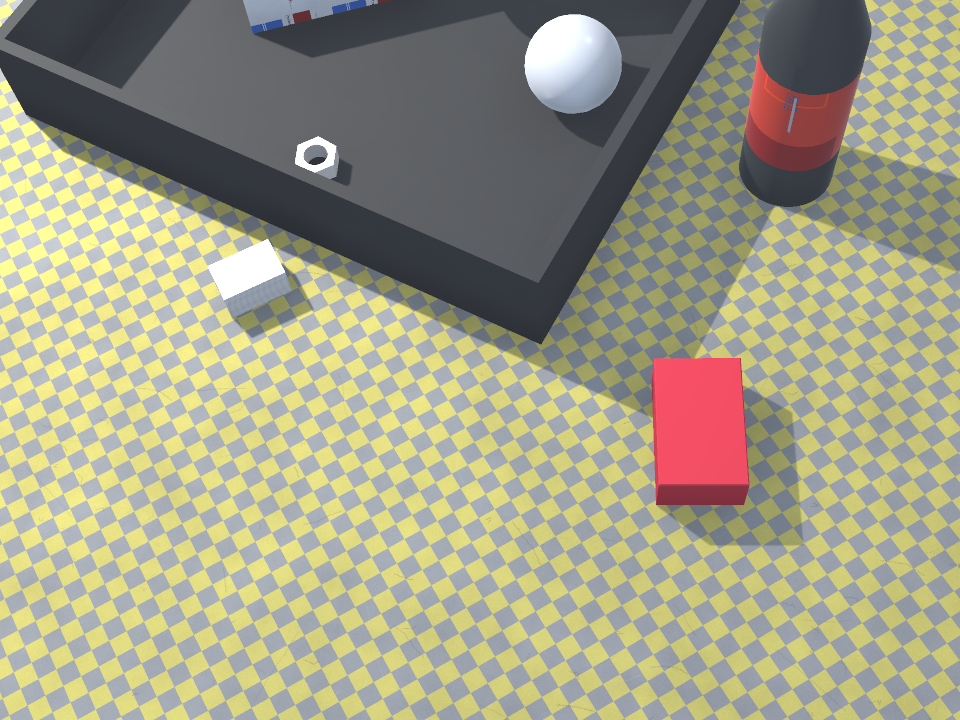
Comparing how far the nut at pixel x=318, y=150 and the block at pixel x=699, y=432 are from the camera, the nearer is the block.
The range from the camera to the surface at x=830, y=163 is eighty-nine centimetres.
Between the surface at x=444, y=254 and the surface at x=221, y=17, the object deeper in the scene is the surface at x=221, y=17.
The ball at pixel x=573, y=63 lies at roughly ninety centimetres from the camera.
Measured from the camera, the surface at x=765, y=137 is eighty-six centimetres away.
